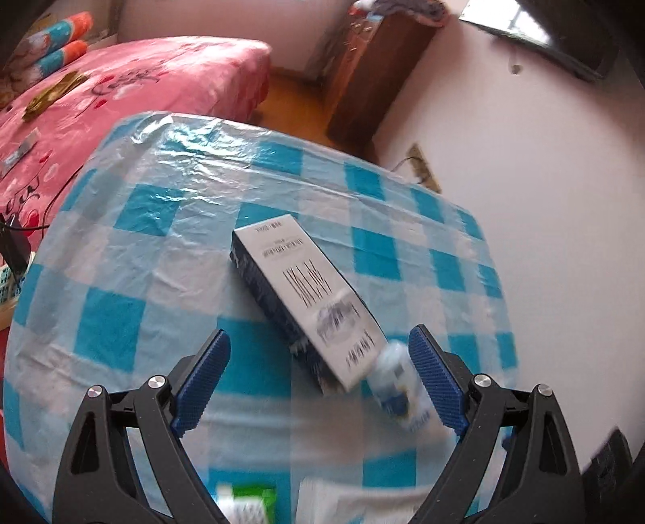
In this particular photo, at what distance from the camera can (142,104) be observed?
1.242 feet

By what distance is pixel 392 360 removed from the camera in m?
0.16

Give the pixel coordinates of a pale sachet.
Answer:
(335, 500)

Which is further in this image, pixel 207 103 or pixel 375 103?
pixel 375 103

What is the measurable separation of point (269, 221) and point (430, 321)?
0.19m

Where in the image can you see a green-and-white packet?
(246, 504)

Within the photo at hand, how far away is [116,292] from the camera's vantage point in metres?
0.14

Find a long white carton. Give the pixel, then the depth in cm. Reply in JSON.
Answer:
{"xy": [306, 298], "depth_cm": 15.7}

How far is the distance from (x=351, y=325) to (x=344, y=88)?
1475 mm

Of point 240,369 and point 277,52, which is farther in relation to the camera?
point 277,52

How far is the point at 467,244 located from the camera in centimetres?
33.7

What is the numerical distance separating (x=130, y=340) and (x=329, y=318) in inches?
5.57

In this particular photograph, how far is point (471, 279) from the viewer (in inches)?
11.76

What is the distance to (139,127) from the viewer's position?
0.685ft

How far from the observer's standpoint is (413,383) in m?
0.16

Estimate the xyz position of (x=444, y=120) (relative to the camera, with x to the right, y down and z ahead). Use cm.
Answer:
(52.4, -59.3, 80.4)

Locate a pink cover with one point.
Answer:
[141, 85]

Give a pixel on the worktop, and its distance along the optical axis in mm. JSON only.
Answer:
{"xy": [161, 258], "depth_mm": 166}

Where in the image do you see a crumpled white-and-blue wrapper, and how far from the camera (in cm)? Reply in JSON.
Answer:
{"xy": [397, 387], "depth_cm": 15.3}

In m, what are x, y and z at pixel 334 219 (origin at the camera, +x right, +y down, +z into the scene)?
(0.016, -0.046, 0.253)

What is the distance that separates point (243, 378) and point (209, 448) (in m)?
0.06

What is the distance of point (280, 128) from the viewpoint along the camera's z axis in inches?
52.42
